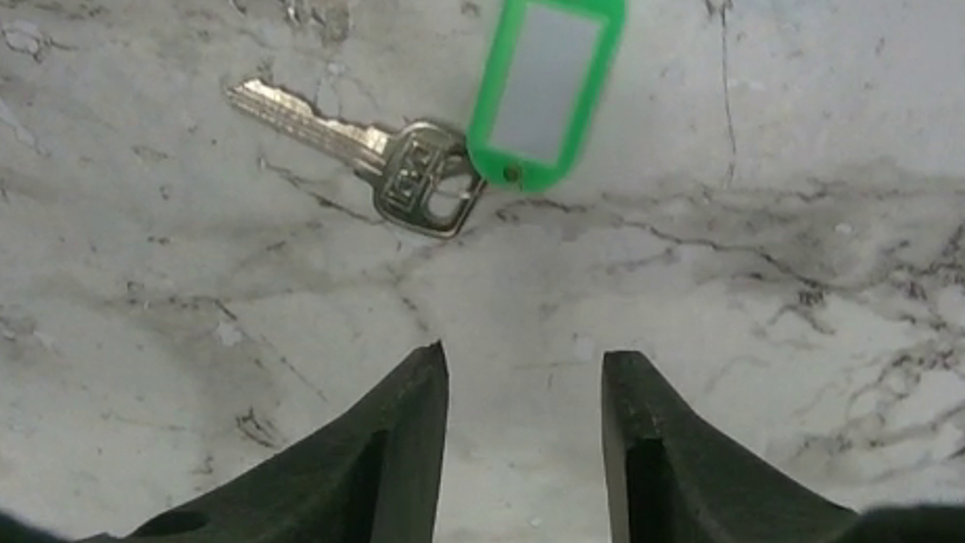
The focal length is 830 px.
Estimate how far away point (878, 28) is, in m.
0.154
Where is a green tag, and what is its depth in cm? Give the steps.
Location: (560, 28)
Opposite edges: (492, 51), (602, 84)
Apparent size = sqrt((602 - 492)**2 + (84 - 51)**2) = 115 px
Physical size ~ 2.2 cm
Depth = focal length * physical size / apparent size = 830 * 2.2 / 115 = 15.9 cm
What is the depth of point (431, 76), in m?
0.159
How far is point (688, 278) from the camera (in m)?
0.182
